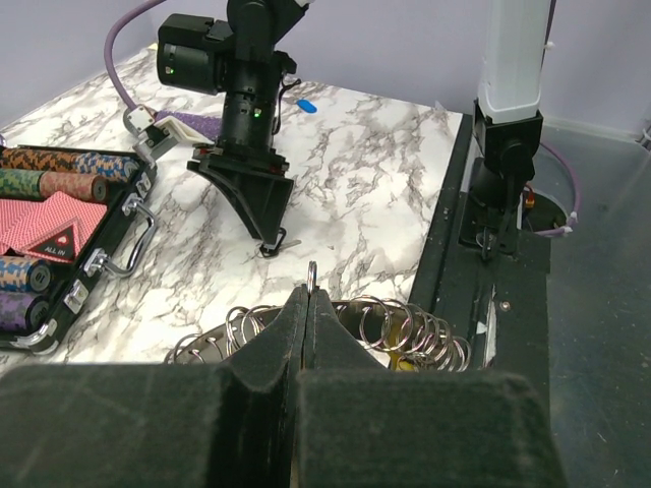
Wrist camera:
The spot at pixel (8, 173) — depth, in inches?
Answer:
19.8 inches
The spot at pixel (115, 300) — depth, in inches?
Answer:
17.1 inches
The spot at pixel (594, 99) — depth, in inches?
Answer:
27.2 inches
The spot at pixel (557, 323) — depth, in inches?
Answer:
17.2 inches
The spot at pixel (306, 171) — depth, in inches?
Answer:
23.8 inches
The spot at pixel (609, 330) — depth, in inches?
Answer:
17.0 inches
